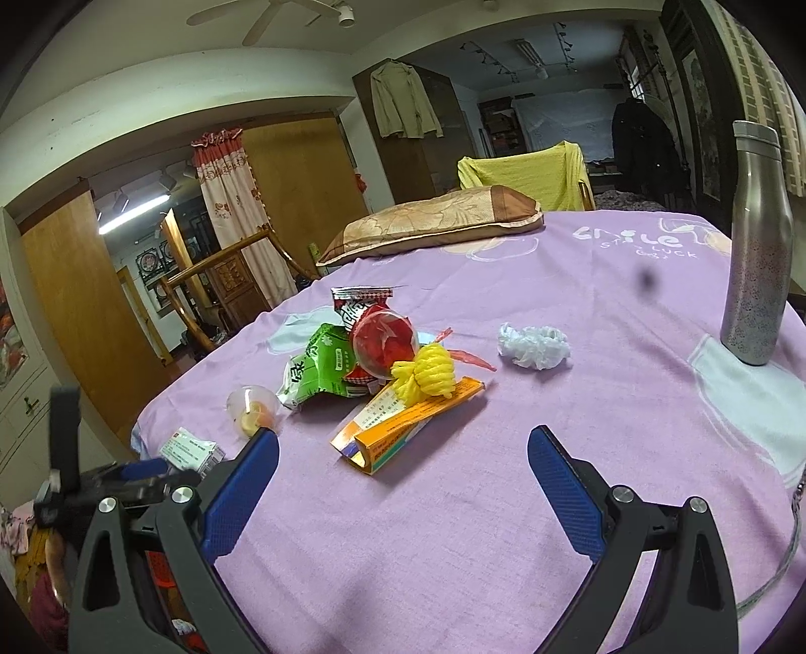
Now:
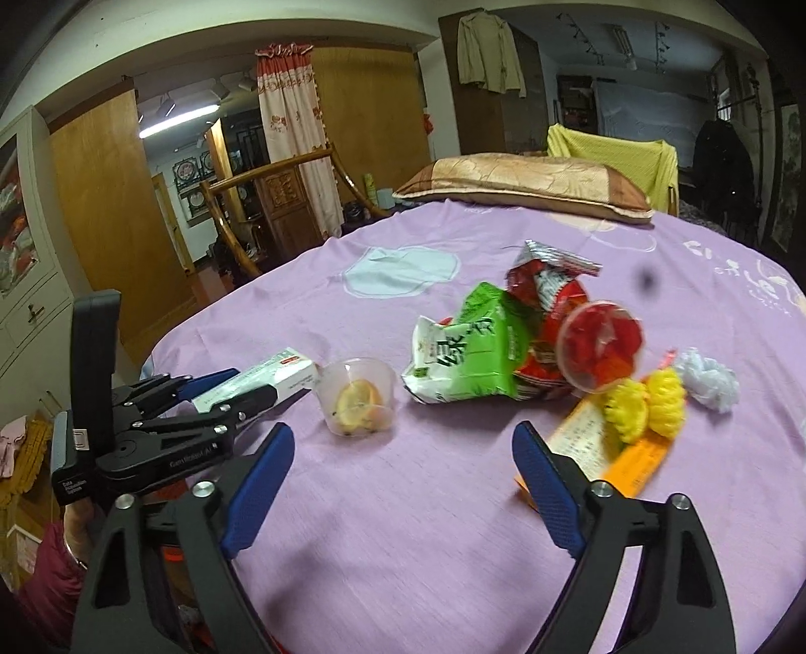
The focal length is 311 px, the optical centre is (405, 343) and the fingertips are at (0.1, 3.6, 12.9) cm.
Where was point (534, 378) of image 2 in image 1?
[353, 379]
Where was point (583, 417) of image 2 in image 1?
[386, 398]
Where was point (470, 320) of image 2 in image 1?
[308, 350]
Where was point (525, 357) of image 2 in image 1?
[353, 367]
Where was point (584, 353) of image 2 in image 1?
[374, 352]
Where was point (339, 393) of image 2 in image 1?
[242, 411]
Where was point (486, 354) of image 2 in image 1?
[312, 368]
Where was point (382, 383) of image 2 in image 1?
[267, 401]
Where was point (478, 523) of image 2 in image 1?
[317, 478]
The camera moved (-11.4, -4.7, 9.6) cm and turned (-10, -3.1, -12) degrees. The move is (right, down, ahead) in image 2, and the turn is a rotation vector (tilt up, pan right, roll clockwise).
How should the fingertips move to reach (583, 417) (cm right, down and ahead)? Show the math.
Same point in image 1: (386, 398)
Lens distortion: too large to triangulate
Depth ≈ 16.2 cm
Right of the camera ≈ 10.7 cm
Down from the camera ≈ 4.5 cm
From the fingertips = (right, down, depth) − fingertips = (10.7, 4.5, 16.2) − (0.1, 3.6, 12.9) = (10.6, 0.9, 3.3) cm
If I closed now, would that point be between the fingertips? no
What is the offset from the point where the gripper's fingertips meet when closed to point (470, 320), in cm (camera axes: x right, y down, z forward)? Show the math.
Same point in image 1: (308, 350)
Lens distortion: small
Without the rotation = (308, 350) rotated by (10, 3.1, 12) degrees = (331, 277)
Parallax in x = 331 − 470 = -139 px
Pixels from centre = 331 − 405 = -74 px
Depth = (focal length × move right − pixels from centre × move ahead) ÷ parallax = (311 × (-11.4) − (-74) × 9.6) ÷ (-139) = (-3545.4 − (-710.4)) ÷ (-139) = -2835 ÷ (-139) = 20.4 cm
Right of the camera = (x − centre x) × depth ÷ focal length = (470 − 405) × 20.4 ÷ 311 = 4.3 cm
Down from the camera = (y − centre y) × depth ÷ focal length = (320 − 343) × 20.4 ÷ 311 = -1.5 cm
From the fingertips = (right, down, depth) − fingertips = (4.3, -1.5, 20.4) − (0.1, 3.6, 12.9) = (4.2, -5.1, 7.5) cm
If I closed now, would that point be between the fingertips? no
